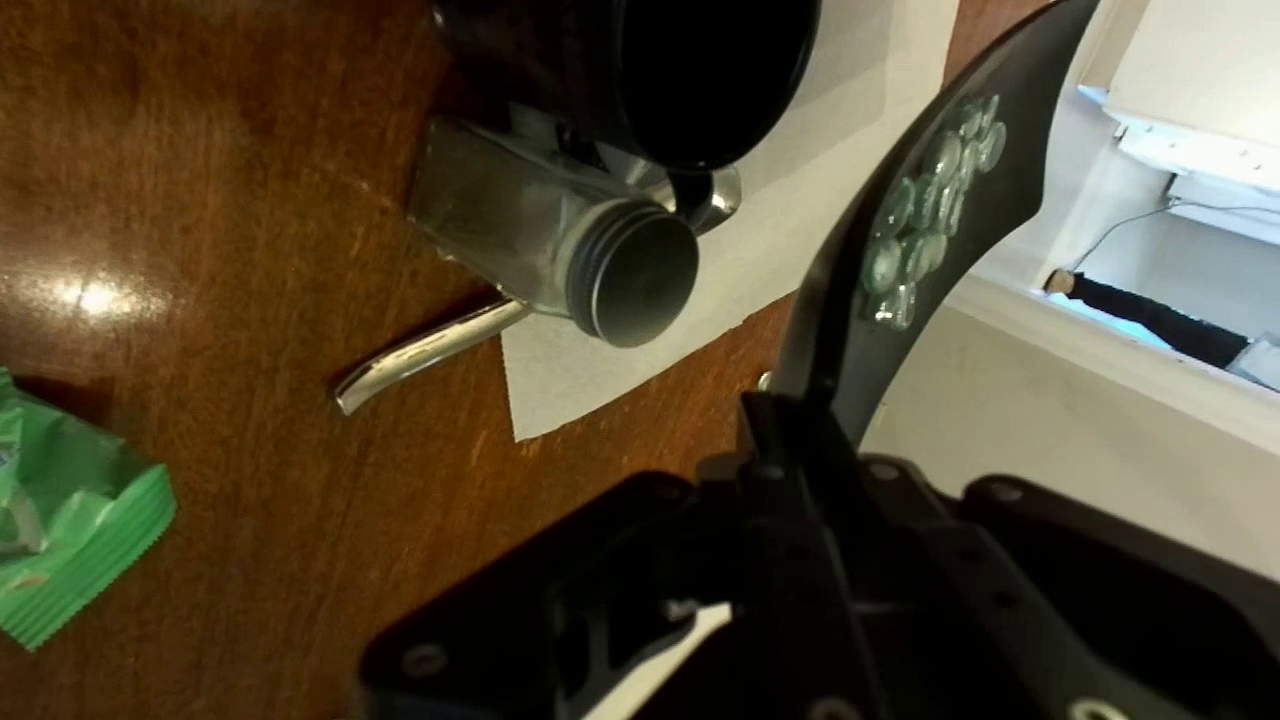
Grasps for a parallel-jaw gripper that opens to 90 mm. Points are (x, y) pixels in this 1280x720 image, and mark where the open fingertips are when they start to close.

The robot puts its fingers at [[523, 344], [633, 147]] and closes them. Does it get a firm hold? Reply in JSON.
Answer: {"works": true}

